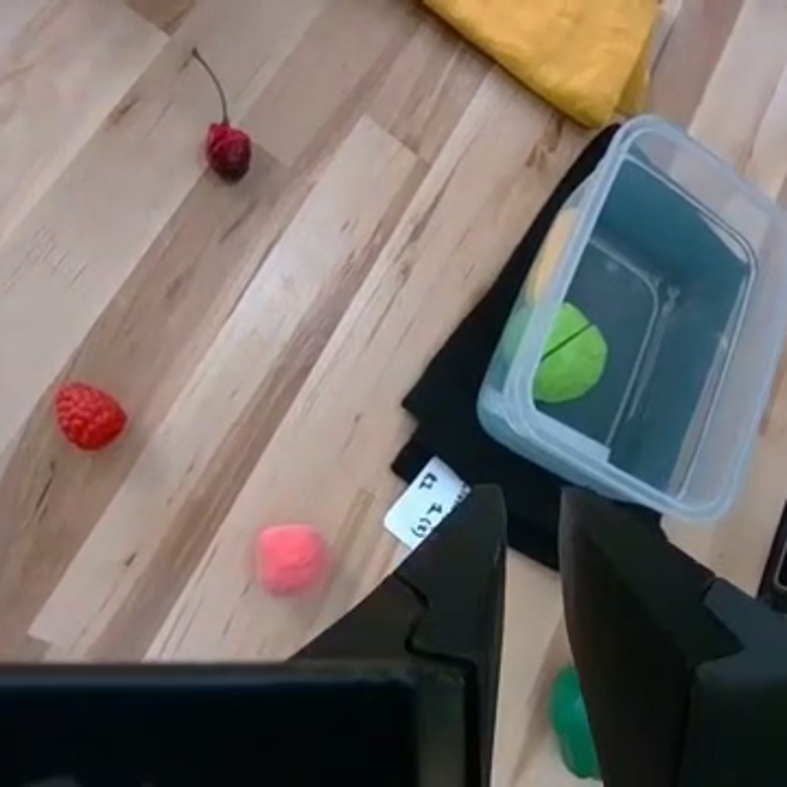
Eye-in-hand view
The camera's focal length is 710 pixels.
Q1. If this photo were flipped left to right, would the cherry at (x=226, y=149) appear to the right or left of the strawberry at (x=88, y=412)?
A1. Left.

Q2. Would shifting the gripper slightly rightward, as seen by the camera, bring it nearer to the strawberry at (x=88, y=412)?
A2. No.

